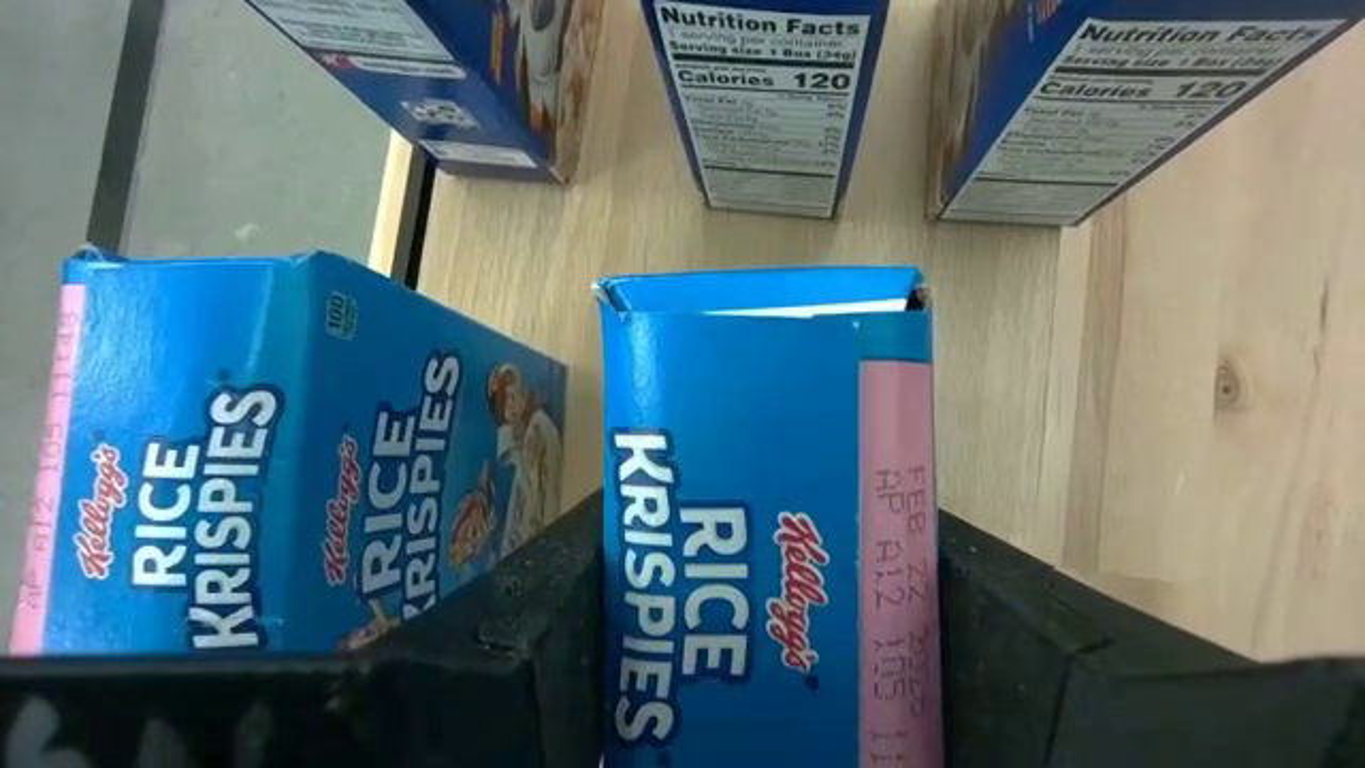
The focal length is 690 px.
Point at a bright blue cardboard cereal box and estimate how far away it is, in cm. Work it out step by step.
Location: (771, 542)
Endpoints: (606, 522), (934, 517)
Apparent size = sqrt((934 - 606)^2 + (522 - 517)^2) = 328 px
Physical size ≈ 3.6 cm
Distance = focal length * physical size / apparent size = 690 * 3.6 / 328 = 7.6 cm
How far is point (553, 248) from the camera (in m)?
0.22
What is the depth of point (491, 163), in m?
0.20
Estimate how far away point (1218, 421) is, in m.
0.23
